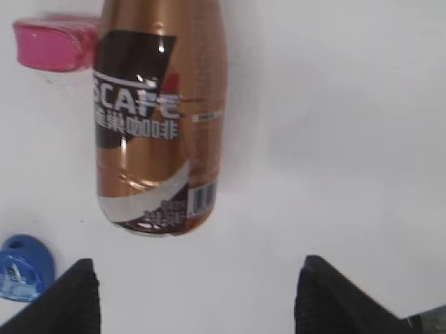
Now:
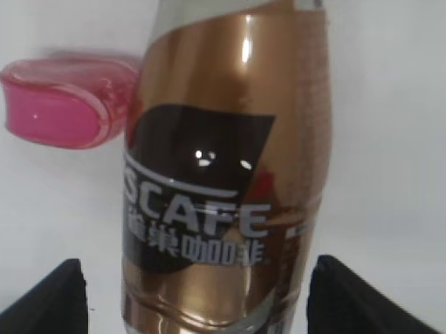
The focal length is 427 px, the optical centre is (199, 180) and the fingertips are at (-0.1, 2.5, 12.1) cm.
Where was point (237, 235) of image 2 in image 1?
[159, 116]
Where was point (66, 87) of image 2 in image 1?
[55, 27]
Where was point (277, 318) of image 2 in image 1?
[195, 185]
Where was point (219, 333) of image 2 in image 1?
[153, 189]
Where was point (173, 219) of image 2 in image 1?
[120, 106]
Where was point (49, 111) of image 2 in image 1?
[44, 44]
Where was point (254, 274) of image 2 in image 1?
[173, 146]
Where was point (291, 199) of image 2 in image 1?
[192, 93]
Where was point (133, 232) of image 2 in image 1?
[99, 123]
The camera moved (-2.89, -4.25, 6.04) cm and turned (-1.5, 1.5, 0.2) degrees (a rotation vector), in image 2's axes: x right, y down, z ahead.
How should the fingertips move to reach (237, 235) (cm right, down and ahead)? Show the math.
Same point in image 1: (159, 116)
Lens distortion: small
Without the rotation = (159, 116) rotated by (1.5, -1.5, -0.2) degrees = (147, 104)
Parallax in y = 104 - 235 = -131 px
Pixels from centre = 104 - 180 = -76 px
Depth = (focal length × move down - pixels from centre × move ahead) / parallax = (427 × (-4.25) - (-76) × 6.04) / (-131) = (-1814.75 - (-459.04)) / (-131) = -1355.71 / (-131) = 10.3 cm
Right of the camera = (x - centre x) × depth / focal length = (237 - 199) × 10.3 / 427 = 0.9 cm
Down from the camera = (y - centre y) × depth / focal length = (235 - 180) × 10.3 / 427 = 1.3 cm
Offset = (right, down, depth) - fingertips = (0.9, 1.3, 10.3) - (-0.1, 2.5, 12.1) = (1.0, -1.2, -1.8) cm
Would the fingertips close on that exact spot? no
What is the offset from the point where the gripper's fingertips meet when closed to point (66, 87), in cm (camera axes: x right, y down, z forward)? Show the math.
Same point in image 1: (55, 27)
Lens distortion: small
Without the rotation = (55, 27) rotated by (1.5, -1.5, -0.2) degrees = (40, 13)
Parallax in y = 13 - 87 = -74 px
Pixels from centre = 13 - 180 = -167 px
Depth = (focal length × move down - pixels from centre × move ahead) / parallax = (427 × (-4.25) - (-167) × 6.04) / (-74) = (-1814.75 - (-1008.68)) / (-74) = -806.07 / (-74) = 10.9 cm
Right of the camera = (x - centre x) × depth / focal length = (66 - 199) × 10.9 / 427 = -3.4 cm
Down from the camera = (y - centre y) × depth / focal length = (87 - 180) × 10.9 / 427 = -2.4 cm
Offset = (right, down, depth) - fingertips = (-3.4, -2.4, 10.9) - (-0.1, 2.5, 12.1) = (-3.3, -4.9, -1.2) cm
Would the fingertips close on that exact spot? no
